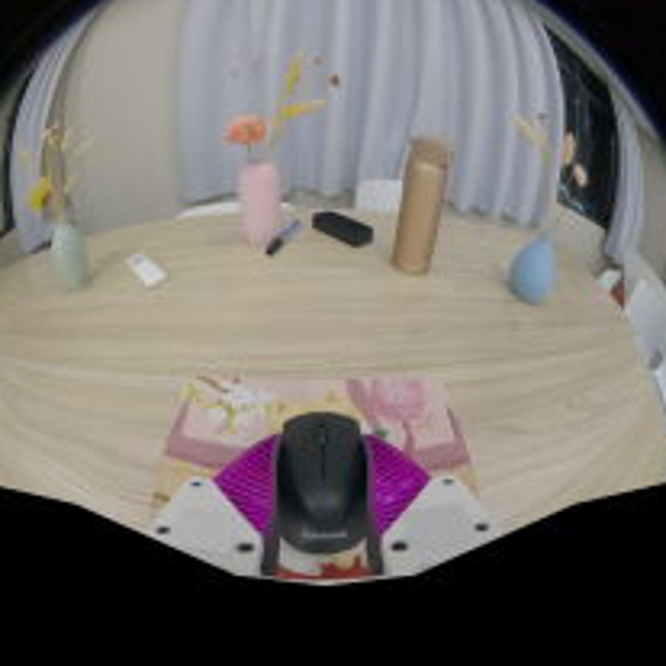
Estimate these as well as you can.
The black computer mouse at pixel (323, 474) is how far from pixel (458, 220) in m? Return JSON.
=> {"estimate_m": 0.789}
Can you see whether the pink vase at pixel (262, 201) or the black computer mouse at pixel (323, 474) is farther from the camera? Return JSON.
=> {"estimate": "pink vase"}
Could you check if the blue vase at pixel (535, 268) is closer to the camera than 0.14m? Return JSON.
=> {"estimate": false}
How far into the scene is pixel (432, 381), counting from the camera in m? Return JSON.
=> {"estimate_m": 0.270}
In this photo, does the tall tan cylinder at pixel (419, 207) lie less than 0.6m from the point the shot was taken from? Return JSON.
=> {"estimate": true}
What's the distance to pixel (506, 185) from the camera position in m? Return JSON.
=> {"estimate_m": 0.902}
